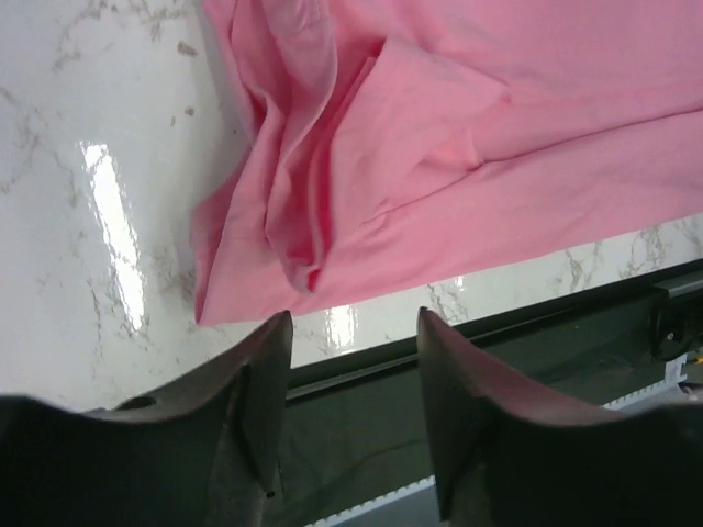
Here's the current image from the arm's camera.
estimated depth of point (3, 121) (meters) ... 0.221
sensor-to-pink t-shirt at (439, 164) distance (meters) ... 0.320
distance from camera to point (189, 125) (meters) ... 0.254
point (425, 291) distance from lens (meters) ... 0.346
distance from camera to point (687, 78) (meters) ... 0.393
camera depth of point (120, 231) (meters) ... 0.254
